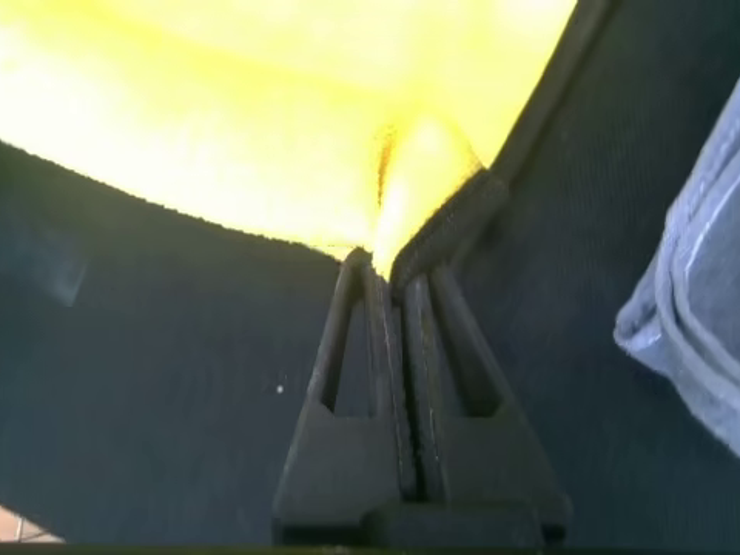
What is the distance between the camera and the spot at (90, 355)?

About 23.4 cm.

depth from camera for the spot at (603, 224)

About 19.1 cm.

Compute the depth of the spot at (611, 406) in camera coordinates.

About 20.3 cm.

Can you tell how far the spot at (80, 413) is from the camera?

About 24.0 cm.

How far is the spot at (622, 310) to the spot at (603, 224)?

About 3.4 cm.

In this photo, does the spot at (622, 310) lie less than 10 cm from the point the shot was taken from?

No.

